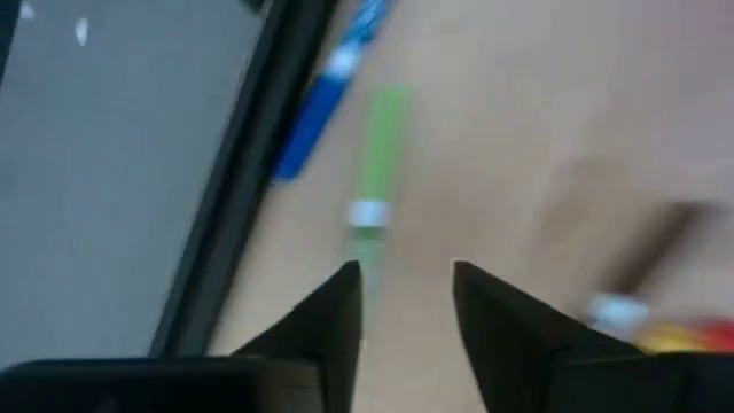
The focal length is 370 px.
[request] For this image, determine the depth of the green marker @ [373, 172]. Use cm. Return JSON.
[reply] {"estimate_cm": 14.9}
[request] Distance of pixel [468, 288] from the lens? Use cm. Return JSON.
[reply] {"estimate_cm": 9.2}
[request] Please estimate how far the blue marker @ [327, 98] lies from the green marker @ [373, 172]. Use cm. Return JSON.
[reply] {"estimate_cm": 3.4}
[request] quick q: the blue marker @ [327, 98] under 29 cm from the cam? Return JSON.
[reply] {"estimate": true}
